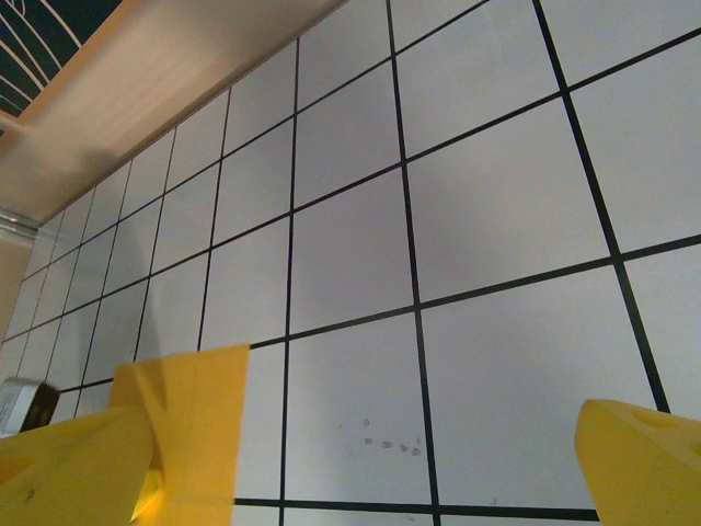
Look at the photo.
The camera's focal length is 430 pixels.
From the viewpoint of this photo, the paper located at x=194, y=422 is 326 millimetres away.
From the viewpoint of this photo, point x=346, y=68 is 355 millimetres away.
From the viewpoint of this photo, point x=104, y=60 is 480 millimetres away.
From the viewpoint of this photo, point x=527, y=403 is 193 millimetres away.
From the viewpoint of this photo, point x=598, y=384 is 179 millimetres away.
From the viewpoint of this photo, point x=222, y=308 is 350 millimetres away.
